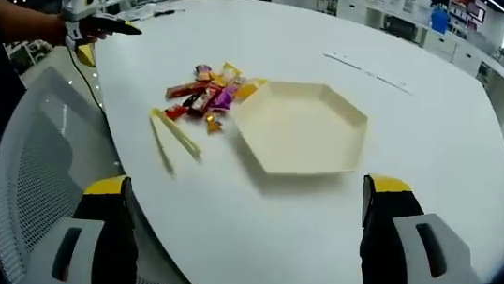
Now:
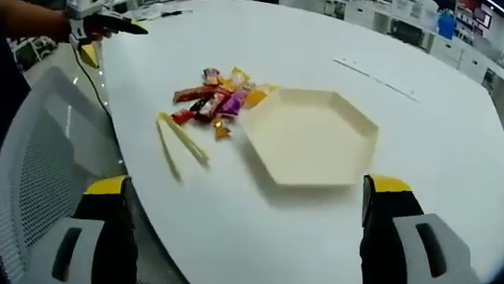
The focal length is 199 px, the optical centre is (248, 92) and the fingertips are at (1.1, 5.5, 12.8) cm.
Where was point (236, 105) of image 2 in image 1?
[227, 99]
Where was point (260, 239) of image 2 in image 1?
[253, 229]
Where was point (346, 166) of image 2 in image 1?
[336, 156]
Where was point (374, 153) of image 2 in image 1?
[364, 143]
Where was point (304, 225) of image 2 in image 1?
[297, 214]
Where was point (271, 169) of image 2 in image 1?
[262, 160]
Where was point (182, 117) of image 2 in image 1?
[175, 112]
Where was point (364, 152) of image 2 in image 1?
[355, 142]
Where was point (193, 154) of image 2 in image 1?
[186, 147]
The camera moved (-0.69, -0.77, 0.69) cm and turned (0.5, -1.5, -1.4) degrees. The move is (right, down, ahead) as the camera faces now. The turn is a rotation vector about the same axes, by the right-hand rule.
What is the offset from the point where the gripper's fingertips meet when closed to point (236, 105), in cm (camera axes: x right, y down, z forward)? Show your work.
In image 1: (227, 99)
Lens distortion: small
With the camera's turn undone = (227, 99) rotated by (-0.5, 1.5, 1.4) degrees = (232, 100)
Parallax in y = 100 - 105 = -5 px, too small to triangulate
Estimated depth ≈ 35.0 cm
Right of the camera = (x - centre x) × depth / focal length = (236 - 248) × 35.0 / 199 = -2.1 cm
Down from the camera = (y - centre y) × depth / focal length = (105 - 92) × 35.0 / 199 = 2.3 cm
Offset = (right, down, depth) - fingertips = (-2.1, 2.3, 35.0) - (1.1, 5.5, 12.8) = (-3.2, -3.2, 22.2) cm
Between the fingers? no
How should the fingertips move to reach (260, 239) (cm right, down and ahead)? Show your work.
In image 1: (253, 229)
Lens distortion: too large to triangulate
Estimated depth ≈ 17.2 cm
Right of the camera ≈ 1.3 cm
Down from the camera ≈ 16.0 cm
Offset = (right, down, depth) - fingertips = (1.3, 16.0, 17.2) - (1.1, 5.5, 12.8) = (0.2, 10.5, 4.4) cm
Between the fingers? no
